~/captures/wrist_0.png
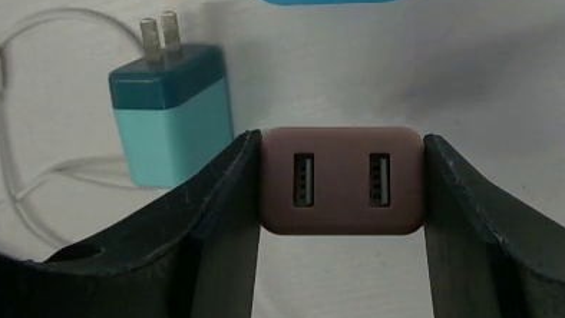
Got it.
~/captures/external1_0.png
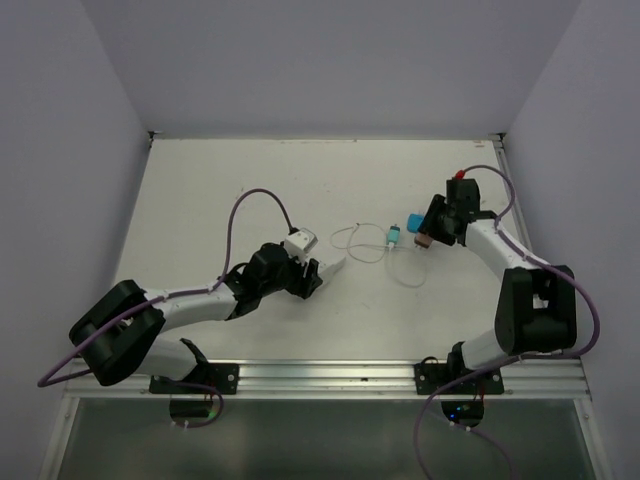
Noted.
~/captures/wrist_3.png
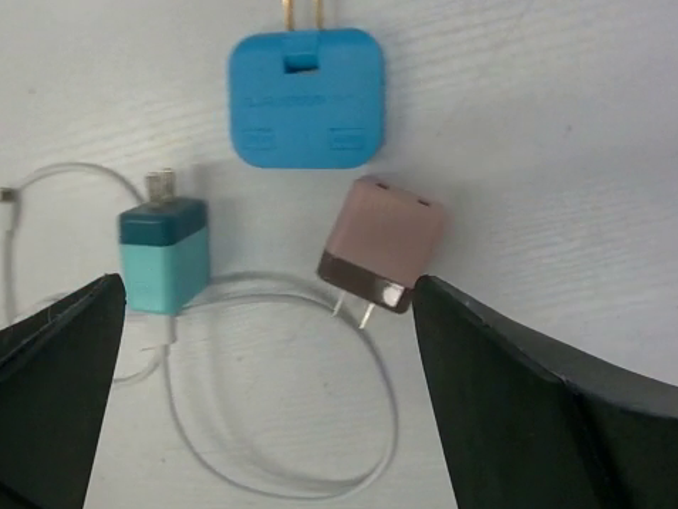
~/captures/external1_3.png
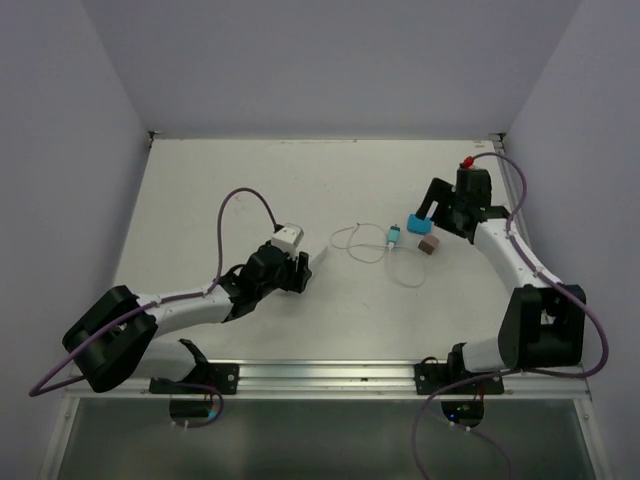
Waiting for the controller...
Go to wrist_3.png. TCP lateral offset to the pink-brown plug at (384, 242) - Right by 4.5 cm
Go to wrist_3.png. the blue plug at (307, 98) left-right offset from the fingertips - Right by 1.5 cm
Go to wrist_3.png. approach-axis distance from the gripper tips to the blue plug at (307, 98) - 10.3 cm
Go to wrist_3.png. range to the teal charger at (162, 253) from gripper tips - 9.7 cm
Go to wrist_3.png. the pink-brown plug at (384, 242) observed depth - 22.0 cm
